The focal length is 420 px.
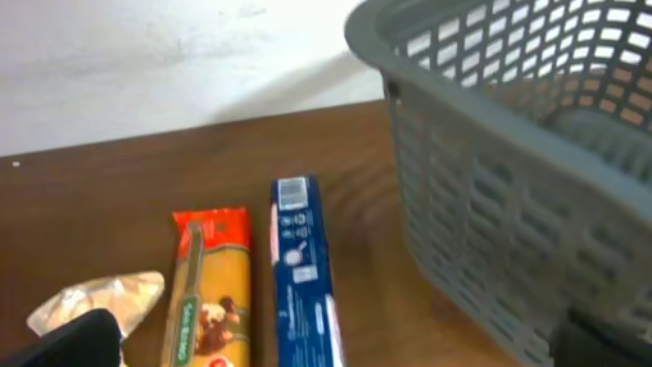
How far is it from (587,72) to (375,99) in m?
0.306

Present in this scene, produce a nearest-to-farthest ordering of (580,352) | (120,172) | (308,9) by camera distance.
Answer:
1. (580,352)
2. (308,9)
3. (120,172)

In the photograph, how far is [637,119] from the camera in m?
0.521

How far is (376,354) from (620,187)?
295 millimetres

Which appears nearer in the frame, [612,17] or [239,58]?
[612,17]

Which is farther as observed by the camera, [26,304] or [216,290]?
[26,304]

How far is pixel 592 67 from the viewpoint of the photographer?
52.0 centimetres

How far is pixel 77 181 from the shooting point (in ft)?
2.034

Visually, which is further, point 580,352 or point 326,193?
point 326,193

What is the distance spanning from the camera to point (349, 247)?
19.22 inches

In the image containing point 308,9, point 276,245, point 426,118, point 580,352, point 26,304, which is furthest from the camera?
point 308,9

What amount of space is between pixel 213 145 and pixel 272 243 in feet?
0.916

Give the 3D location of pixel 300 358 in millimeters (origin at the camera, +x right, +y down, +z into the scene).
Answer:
(-19, 138, 330)

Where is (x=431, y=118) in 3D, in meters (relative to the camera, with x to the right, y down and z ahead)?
(0.060, -0.037, 0.233)

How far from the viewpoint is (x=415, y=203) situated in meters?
0.336

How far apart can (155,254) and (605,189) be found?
479 millimetres

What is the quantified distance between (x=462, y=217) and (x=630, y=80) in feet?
1.272

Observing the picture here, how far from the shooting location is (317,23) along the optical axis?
58.3 centimetres

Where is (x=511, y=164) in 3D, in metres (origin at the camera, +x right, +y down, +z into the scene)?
(0.092, -0.009, 0.201)

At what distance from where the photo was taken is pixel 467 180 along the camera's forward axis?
252 millimetres

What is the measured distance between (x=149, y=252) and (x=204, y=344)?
6.86 inches

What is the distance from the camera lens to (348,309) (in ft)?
1.420

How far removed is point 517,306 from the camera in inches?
11.79
